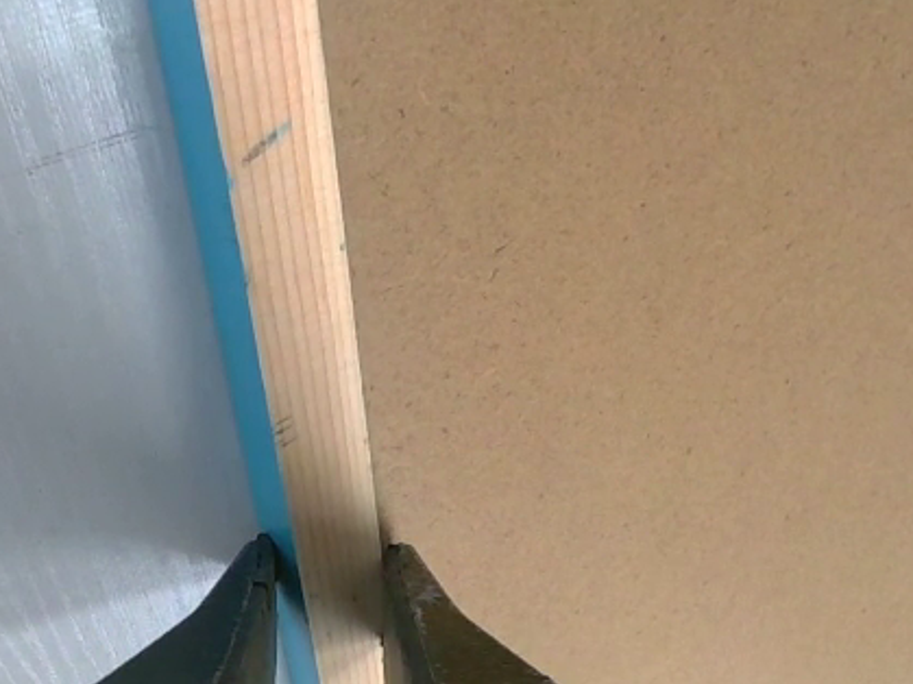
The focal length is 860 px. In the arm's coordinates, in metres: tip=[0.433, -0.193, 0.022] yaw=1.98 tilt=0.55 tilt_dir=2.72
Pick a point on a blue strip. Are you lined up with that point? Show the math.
Blue strip: at (177, 11)
Where the gripper would land: (331, 560)
Gap right in the picture ≈ -0.019 m
Gap up in the picture ≈ 0.086 m
Picture right, in the arm's axes = (cos(yaw), sin(yaw)) = (cos(1.98), sin(1.98)) = (-0.398, 0.917)
Picture up, in the arm's axes = (-sin(yaw), cos(yaw)) = (-0.917, -0.398)
Move = gap right * picture right + gap up * picture up = -0.019 * (-0.398, 0.917) + 0.086 * (-0.917, -0.398) = (-0.071, -0.052) m
New position = tip + move = (0.433, -0.193) + (-0.071, -0.052) = (0.362, -0.245) m
Length of the move = sqrt((-0.071)^2 + (-0.052)^2) = 0.088 m
Lined up (within 0.02 m)? 0.088 >= 0.02, so no
